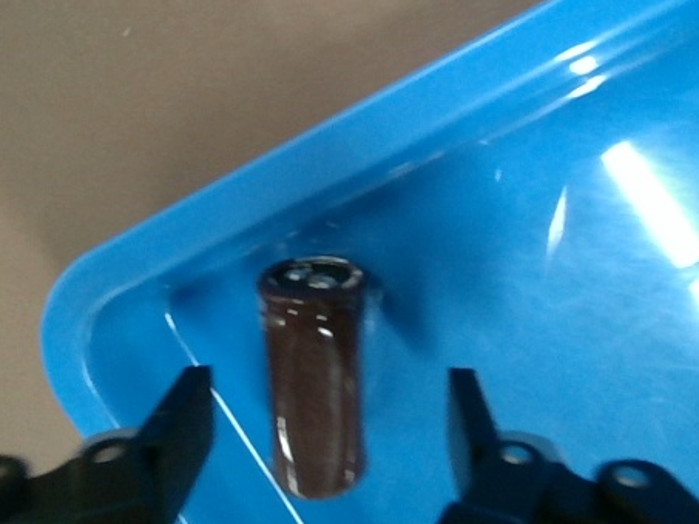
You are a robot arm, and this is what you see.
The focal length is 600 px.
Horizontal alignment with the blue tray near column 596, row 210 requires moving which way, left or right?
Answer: Right, that's it.
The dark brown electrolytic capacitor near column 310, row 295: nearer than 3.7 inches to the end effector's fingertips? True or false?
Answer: True
